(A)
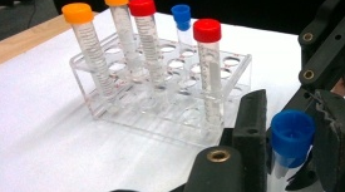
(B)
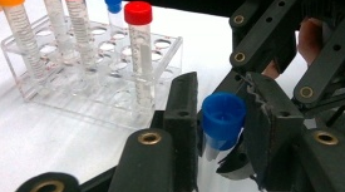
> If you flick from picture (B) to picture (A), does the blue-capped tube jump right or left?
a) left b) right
b
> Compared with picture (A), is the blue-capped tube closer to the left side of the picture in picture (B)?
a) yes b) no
a
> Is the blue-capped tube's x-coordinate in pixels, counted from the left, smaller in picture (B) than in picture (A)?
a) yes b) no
a
